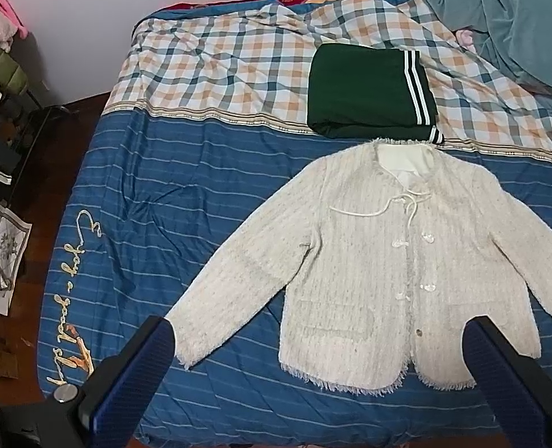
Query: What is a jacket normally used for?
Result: It is worn over other clothes to keep the upper body warm.
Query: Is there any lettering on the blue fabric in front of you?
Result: Yes, along the left side.
Query: Which of the spot at pixel column 201, row 301 and the spot at pixel column 75, row 97 is at the front, depth-wise?
Result: The spot at pixel column 201, row 301
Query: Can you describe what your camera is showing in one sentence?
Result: A cream jacket with a fringed hem is spread out on a blue quilted cover with a plaid section, below a folded dark green cloth item with white stripes, and my two dark gripper fingers are at the bottom corners.
Query: How far off is the folded dark green garment seen at column 371, row 93 from whoever took this picture?
Result: 741 millimeters
Query: The bed cover seen at column 177, row 193 vs the spot at pixel column 286, row 422, which is nearer the lens?
Result: The spot at pixel column 286, row 422
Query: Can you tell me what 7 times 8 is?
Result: 7 times 8 is 56.
